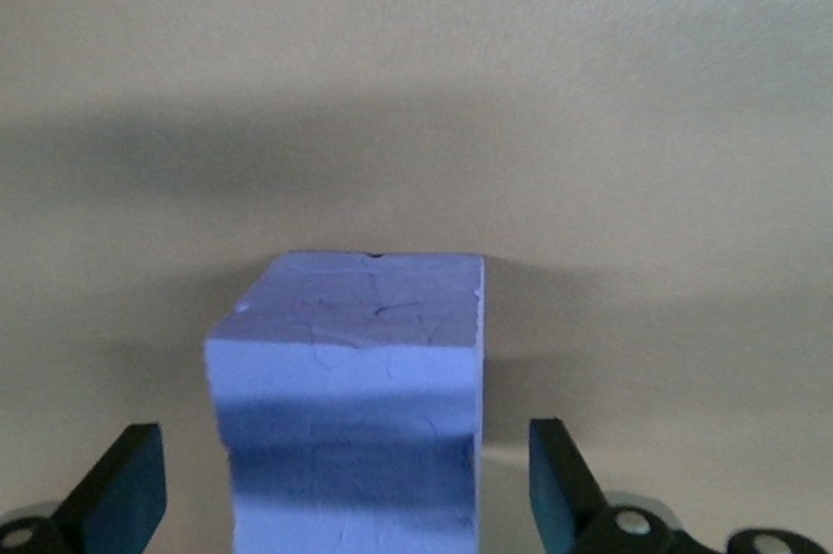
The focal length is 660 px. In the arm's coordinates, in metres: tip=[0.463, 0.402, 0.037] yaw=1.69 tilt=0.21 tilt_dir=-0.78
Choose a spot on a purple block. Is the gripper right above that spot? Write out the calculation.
Purple block: at (351, 421)
Where the gripper would land: (348, 431)
Error right in the picture ≈ 0.006 m
Error up in the picture ≈ 0.017 m
Picture right, in the arm's axes = (cos(yaw), sin(yaw)) = (cos(1.69), sin(1.69)) = (-0.119, 0.993)
Picture up, in the arm's axes = (-sin(yaw), cos(yaw)) = (-0.993, -0.119)
Move = error right × picture right + error up × picture up = 0.006 × (-0.119, 0.993) + 0.017 × (-0.993, -0.119) = (-0.018, 0.004) m
Goal = tip + move = (0.463, 0.402) + (-0.018, 0.004) = (0.445, 0.406) m
Length of the move = √((-0.018)² + 0.004²) = 0.018 m
Lined up (within 0.02 m)? 0.018 < 0.02, so yes
